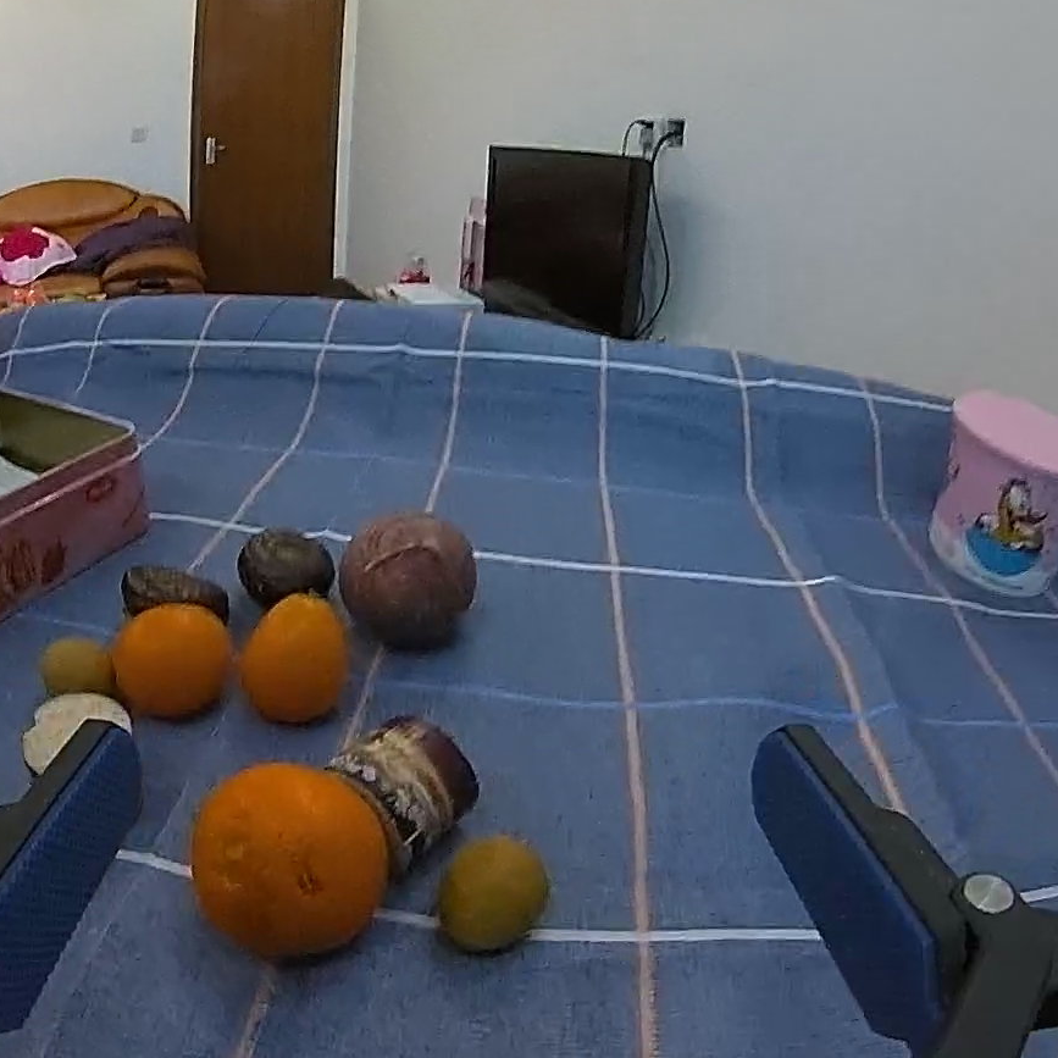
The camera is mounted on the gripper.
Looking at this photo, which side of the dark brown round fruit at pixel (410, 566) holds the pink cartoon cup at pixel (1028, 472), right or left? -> Right.
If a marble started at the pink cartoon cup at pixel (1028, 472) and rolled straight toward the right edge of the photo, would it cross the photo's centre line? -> No.
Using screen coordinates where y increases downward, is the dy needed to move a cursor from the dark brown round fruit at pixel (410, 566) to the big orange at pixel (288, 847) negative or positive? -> Positive.
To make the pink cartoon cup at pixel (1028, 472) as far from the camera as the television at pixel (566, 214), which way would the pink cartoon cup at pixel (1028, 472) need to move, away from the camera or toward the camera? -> Away from the camera.
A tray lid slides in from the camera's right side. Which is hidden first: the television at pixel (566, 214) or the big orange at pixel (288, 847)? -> The television.
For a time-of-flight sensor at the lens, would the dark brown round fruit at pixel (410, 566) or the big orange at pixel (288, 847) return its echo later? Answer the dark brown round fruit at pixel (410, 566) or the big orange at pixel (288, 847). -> The dark brown round fruit.
